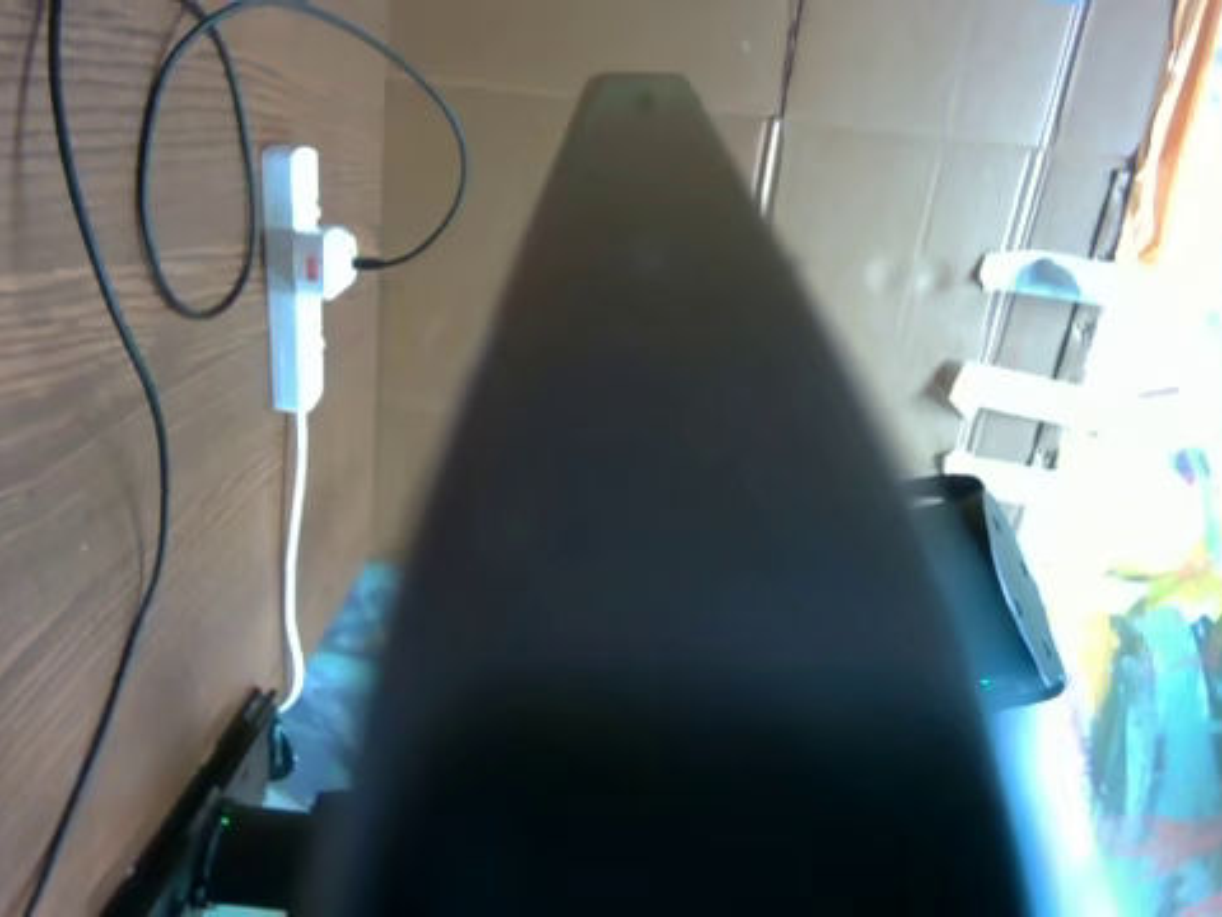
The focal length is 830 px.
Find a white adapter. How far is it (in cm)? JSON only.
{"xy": [309, 250], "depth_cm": 61.7}
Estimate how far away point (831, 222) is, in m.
0.972
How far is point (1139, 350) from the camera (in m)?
1.011
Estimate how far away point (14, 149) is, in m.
0.342
